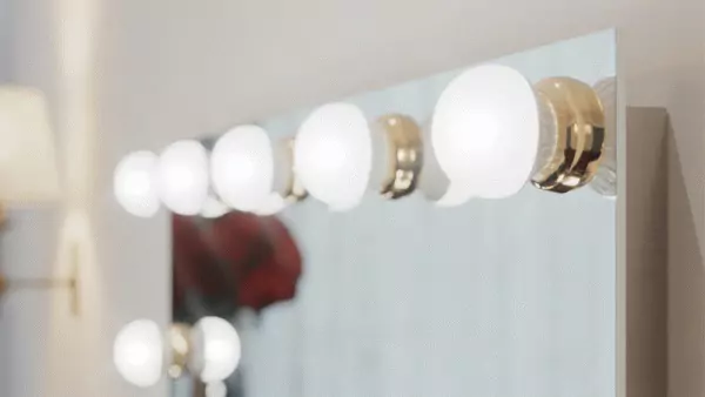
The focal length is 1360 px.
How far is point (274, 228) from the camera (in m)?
0.79
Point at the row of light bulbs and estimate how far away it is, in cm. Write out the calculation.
Position in the image: (389, 153)
Edges: (114, 188), (604, 125)
Apparent size = √((604 - 114)² + (188 - 125)²) = 494 px
Physical size ≈ 23.4 cm
Distance from the camera = focal length × physical size / apparent size = 1360 × 23.4 / 494 = 64.4 cm
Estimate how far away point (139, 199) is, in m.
0.94
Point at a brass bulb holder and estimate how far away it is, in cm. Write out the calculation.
Position in the image: (568, 134)
Edges: (565, 192), (571, 79)
Apparent size = √((571 - 565)² + (192 - 79)²) = 113 px
Physical size ≈ 4.6 cm
Distance from the camera = focal length × physical size / apparent size = 1360 × 4.6 / 113 = 55.4 cm
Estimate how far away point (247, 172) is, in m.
0.78
